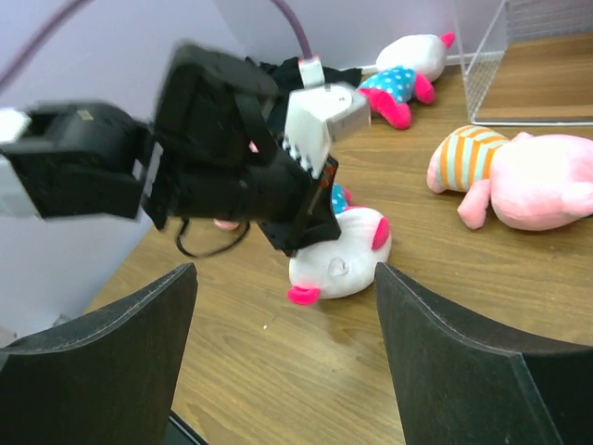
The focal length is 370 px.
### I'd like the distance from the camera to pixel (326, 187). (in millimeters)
I'd say 325 mm.

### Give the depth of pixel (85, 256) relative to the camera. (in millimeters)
Looks like 731 mm.

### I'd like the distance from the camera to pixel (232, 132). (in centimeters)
The camera is 23.6 cm from pixel (232, 132).

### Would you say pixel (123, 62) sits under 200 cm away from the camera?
Yes.

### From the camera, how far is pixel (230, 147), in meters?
Close to 0.244 m.

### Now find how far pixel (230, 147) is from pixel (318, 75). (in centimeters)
roughly 11.1 cm

